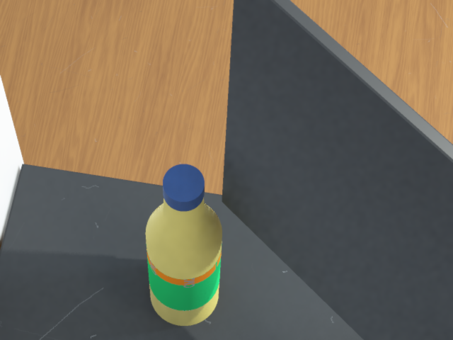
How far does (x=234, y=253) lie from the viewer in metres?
1.137

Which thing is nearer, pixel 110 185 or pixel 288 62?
pixel 288 62

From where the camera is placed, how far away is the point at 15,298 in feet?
3.651

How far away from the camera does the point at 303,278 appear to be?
3.190 feet

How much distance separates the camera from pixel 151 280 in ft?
3.456

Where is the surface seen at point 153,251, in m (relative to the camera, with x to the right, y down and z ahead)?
(-0.056, 0.063, 0.984)

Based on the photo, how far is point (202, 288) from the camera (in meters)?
1.034

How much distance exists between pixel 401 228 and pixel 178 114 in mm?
1132

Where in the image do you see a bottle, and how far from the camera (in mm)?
(184,249), 966 mm

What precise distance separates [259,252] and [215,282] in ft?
0.317

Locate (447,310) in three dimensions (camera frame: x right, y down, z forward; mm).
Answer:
(139, 88, 798)

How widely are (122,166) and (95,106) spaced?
0.348 ft

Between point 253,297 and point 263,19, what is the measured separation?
43.8 cm

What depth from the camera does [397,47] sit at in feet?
6.373

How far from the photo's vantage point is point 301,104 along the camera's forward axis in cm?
76.4

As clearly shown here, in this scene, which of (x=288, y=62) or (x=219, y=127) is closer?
(x=288, y=62)

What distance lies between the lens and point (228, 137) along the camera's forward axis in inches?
35.31

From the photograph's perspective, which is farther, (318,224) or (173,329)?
(173,329)
